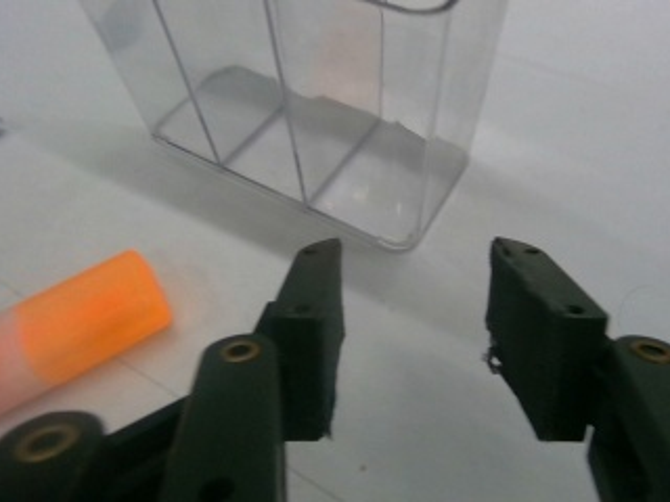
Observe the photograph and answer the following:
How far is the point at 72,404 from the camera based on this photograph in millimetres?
140

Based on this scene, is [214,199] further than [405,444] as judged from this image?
Yes

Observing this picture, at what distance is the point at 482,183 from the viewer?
17.6 centimetres

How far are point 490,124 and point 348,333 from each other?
0.11 meters

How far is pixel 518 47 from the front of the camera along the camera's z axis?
0.22m

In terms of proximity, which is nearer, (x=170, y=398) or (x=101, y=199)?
(x=170, y=398)

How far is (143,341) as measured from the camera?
149mm

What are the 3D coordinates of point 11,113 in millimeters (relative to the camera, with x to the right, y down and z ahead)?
(-144, -62, 216)

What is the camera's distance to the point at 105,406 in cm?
13.9

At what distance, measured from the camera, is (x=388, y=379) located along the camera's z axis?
13.6 centimetres

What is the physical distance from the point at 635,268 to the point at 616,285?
0.01 metres

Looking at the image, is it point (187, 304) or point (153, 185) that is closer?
point (187, 304)

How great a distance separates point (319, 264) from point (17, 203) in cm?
15.3

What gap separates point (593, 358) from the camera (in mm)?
69

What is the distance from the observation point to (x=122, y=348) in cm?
13.9

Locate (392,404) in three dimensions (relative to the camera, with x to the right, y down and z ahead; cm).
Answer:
(1.7, 4.5, 13.2)

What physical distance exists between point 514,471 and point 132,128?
19.8 cm
